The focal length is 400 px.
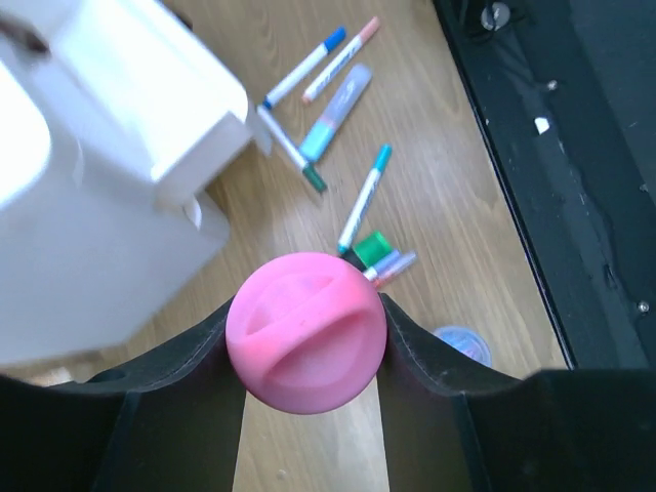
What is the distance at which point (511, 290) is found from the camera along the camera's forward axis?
1.318 ft

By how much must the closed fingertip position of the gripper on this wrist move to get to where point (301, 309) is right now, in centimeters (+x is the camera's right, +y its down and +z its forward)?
(0.0, -0.6, -6.0)

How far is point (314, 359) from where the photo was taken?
8.8cm

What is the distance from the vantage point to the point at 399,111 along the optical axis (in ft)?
1.435

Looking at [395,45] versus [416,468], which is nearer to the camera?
[416,468]

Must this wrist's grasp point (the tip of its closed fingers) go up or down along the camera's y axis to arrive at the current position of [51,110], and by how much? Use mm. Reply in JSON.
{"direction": "up", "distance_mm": 94}

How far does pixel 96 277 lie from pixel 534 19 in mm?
499

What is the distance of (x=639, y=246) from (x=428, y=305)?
0.213 metres

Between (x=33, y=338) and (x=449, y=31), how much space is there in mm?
498

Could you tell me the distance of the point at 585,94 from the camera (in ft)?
1.362

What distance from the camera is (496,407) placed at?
0.144 feet

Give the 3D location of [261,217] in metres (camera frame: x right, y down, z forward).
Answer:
(-0.075, -0.036, 0.441)

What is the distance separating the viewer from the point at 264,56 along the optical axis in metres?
0.464

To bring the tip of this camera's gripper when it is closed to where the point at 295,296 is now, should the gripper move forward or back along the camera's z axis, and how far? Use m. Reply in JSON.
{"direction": "back", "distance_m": 0.053}

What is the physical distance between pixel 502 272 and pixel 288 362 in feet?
1.205

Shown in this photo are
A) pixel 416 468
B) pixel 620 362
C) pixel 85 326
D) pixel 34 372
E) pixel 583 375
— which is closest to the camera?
pixel 583 375

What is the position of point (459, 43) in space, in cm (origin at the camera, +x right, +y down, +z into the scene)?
(14.2, -22.8, 43.8)

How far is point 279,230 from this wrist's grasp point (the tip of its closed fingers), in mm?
295

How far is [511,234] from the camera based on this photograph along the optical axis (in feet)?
1.340

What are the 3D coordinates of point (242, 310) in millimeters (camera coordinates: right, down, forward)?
(-21, 14, 97)

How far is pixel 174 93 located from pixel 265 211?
5.72 inches

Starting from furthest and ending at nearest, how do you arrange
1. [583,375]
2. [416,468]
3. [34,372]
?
[34,372], [416,468], [583,375]

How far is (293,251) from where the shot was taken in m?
0.433

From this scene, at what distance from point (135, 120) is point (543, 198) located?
41.0 cm

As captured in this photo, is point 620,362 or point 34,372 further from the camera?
point 34,372

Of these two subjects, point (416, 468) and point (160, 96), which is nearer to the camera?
point (416, 468)

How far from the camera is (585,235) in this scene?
39.9 centimetres
